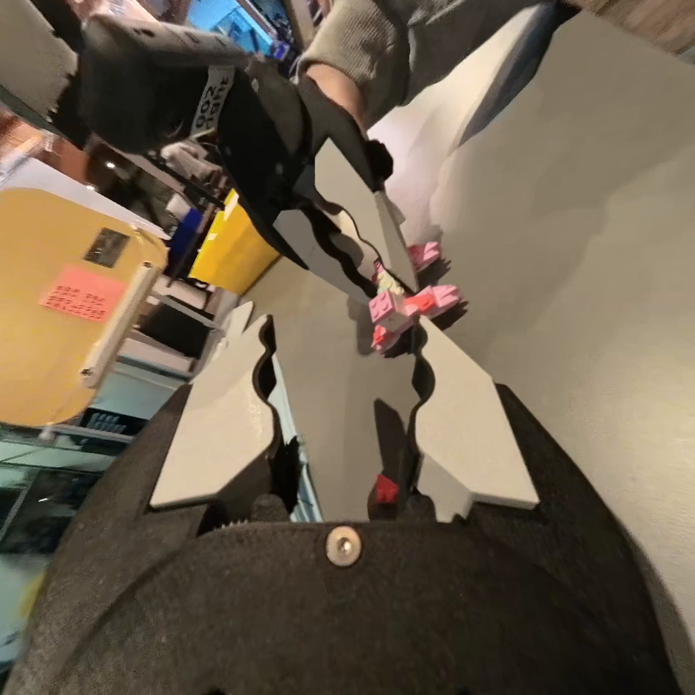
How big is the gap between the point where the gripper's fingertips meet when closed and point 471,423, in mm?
88

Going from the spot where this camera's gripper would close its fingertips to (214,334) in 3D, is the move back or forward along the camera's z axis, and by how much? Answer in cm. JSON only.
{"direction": "forward", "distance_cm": 53.1}

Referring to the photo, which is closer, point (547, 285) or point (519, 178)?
point (547, 285)

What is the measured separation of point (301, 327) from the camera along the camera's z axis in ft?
1.111

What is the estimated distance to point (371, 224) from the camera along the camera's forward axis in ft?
0.573

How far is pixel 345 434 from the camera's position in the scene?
0.211 m

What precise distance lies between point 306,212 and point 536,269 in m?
0.140

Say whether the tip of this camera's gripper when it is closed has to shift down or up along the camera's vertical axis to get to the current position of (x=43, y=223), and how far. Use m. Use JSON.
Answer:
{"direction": "up", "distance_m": 0.176}

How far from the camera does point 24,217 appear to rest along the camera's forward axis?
44.2 centimetres

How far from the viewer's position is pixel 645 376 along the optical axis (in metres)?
0.106

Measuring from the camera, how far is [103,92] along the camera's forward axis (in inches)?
4.43

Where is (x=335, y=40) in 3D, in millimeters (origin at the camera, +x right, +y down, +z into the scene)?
(-8, -205, 195)

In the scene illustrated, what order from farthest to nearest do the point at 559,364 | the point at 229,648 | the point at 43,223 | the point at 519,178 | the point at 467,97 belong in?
the point at 43,223, the point at 467,97, the point at 519,178, the point at 559,364, the point at 229,648

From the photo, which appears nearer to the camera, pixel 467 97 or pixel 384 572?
pixel 384 572

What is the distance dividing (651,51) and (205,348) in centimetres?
74.3

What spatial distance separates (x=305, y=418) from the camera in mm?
257

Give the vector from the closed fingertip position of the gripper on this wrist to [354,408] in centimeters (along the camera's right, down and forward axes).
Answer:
(0.5, 6.0, 6.3)

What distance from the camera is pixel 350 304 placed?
278mm

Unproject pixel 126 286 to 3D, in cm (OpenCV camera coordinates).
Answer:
(-35.7, -9.8, 47.0)

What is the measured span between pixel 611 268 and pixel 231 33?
6.980m

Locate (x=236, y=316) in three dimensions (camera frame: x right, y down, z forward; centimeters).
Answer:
(-21.8, -6.2, 57.5)

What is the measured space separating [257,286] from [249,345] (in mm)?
486

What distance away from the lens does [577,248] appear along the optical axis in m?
0.142

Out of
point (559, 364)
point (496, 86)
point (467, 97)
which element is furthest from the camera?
point (467, 97)

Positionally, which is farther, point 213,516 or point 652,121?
point 652,121

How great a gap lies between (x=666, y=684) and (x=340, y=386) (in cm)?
20.5

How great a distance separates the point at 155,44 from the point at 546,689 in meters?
0.207
